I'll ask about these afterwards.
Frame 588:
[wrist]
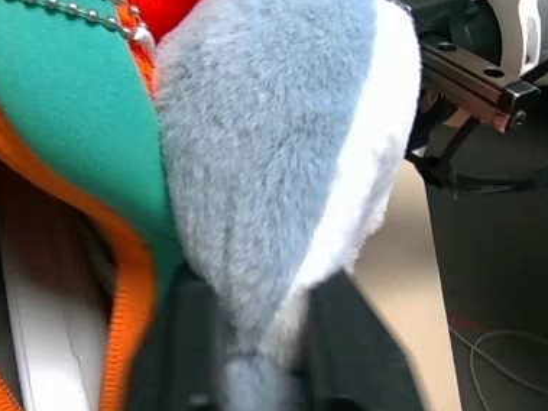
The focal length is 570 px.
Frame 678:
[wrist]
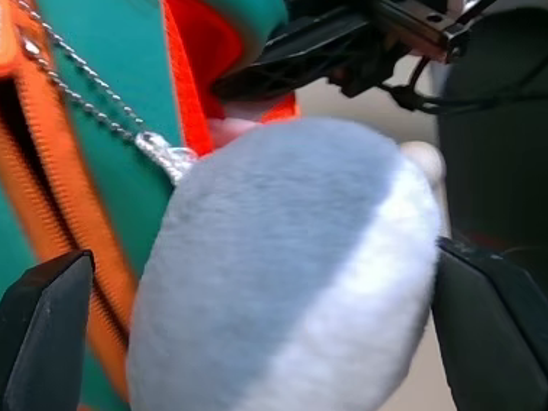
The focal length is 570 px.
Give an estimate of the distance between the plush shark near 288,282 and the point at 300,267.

4 mm

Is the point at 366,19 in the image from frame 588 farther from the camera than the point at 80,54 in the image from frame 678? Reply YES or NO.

NO

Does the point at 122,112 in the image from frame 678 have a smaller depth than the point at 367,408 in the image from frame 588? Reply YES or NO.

NO

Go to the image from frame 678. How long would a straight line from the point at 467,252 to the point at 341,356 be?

32 mm

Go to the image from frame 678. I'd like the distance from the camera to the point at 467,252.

112 mm

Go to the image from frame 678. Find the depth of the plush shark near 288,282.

104 mm

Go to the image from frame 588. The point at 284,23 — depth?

97 mm

